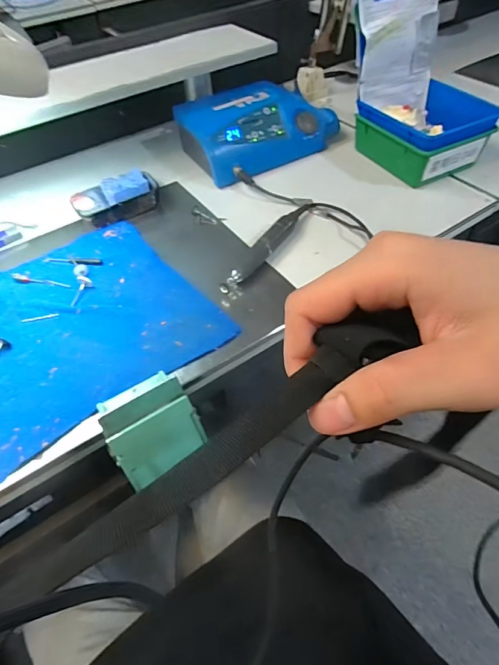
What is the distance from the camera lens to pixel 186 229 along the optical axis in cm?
59.6

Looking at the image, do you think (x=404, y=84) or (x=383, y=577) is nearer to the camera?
(x=404, y=84)

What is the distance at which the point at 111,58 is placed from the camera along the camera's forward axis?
2.383 ft

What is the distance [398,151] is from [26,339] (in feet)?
1.940

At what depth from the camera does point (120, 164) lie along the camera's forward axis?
748mm

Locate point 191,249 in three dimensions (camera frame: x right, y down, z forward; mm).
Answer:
(-80, -115, 561)

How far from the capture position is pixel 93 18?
148.9cm

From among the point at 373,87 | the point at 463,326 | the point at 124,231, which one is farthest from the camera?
the point at 373,87

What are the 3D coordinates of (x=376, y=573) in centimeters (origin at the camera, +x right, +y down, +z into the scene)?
(32.7, 62.0, 104.2)

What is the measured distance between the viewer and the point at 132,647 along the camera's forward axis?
1.489 ft

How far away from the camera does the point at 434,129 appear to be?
0.618 meters

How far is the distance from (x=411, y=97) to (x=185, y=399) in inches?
26.56

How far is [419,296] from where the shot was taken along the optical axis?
15.4 centimetres

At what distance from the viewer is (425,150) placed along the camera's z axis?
58.9cm

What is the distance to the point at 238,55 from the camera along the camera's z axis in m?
0.708

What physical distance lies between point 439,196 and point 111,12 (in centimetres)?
157.2

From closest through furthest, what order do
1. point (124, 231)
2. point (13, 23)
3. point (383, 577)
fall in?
point (124, 231) → point (383, 577) → point (13, 23)

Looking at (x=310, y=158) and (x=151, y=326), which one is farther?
(x=310, y=158)

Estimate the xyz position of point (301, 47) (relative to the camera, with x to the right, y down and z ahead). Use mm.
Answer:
(116, -641, 912)

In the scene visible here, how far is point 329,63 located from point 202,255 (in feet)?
1.967

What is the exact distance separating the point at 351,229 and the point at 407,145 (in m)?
0.163

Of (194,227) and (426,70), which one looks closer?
(194,227)

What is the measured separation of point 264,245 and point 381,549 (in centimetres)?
93.6
